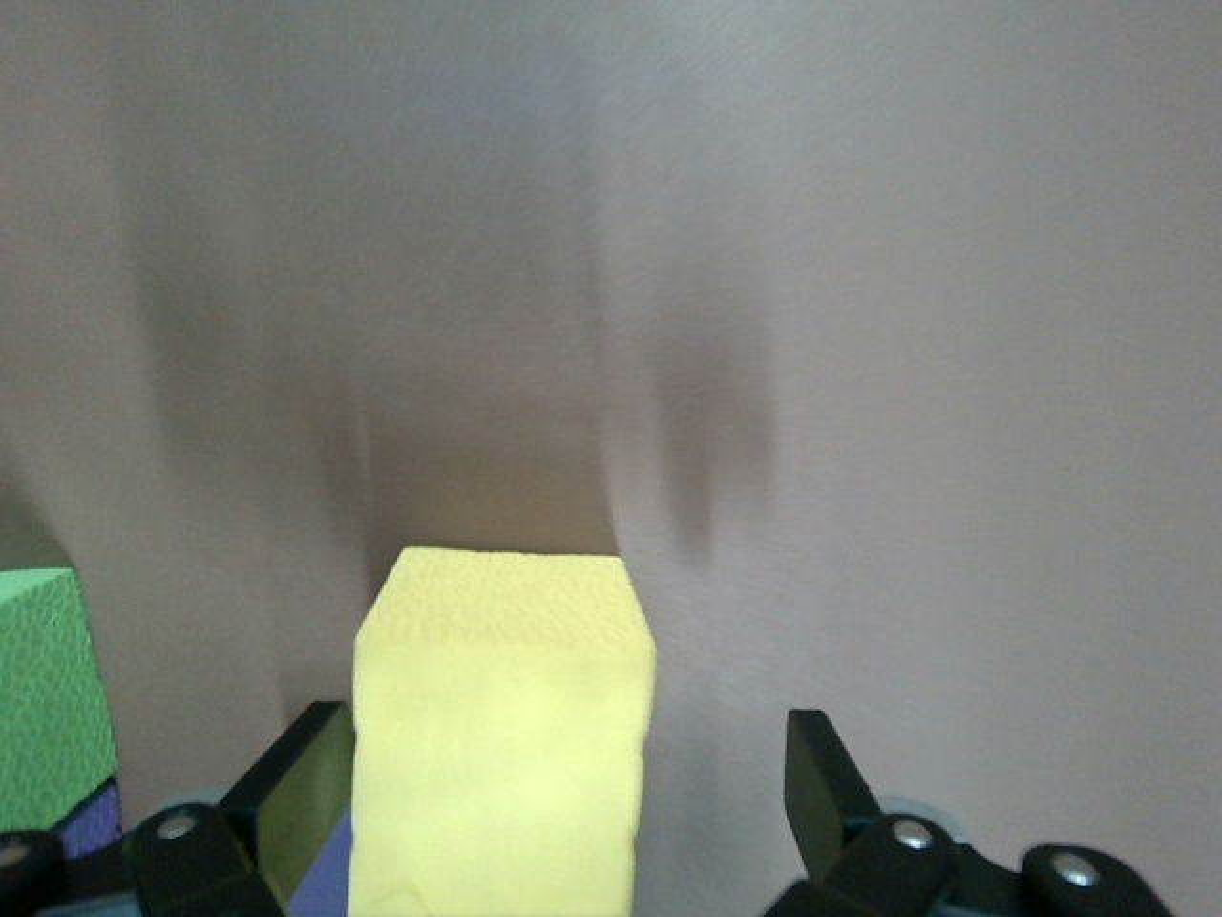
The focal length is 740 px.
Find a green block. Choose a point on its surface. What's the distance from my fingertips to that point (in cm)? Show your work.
Where the fingertips would meet: at (570, 746), depth ~ 16.4 cm
Green block: at (42, 698), depth ~ 18.7 cm
Forward = object depth - fingertip depth = 18.7 - 16.4 = 2.3 cm
Right of the fingertips ~ -13.6 cm
Down from the fingertips ~ -0.3 cm
Distance = sqrt(forward**2 + right**2 + down**2) = sqrt(2.3**2 + (-13.6)**2 + (-0.3)**2) = 13.8 cm
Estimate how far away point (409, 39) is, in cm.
18.0
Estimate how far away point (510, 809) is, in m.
0.139
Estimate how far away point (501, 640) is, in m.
0.141
